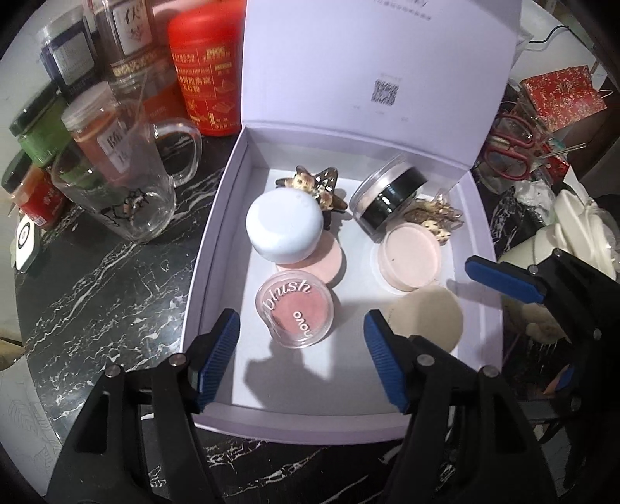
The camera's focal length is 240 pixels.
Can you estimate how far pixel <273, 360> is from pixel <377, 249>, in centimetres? 11.3 centimeters.
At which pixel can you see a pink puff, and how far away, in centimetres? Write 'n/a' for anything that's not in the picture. <329, 263>, 15.8 centimeters
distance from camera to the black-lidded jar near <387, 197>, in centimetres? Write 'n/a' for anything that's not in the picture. 15.1 centimeters.
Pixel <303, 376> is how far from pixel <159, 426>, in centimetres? 11.4 centimeters.
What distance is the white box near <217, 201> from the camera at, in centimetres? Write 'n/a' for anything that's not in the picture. 13.6 centimeters.
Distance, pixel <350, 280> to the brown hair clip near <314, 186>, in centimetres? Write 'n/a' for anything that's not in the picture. 7.4 centimeters.
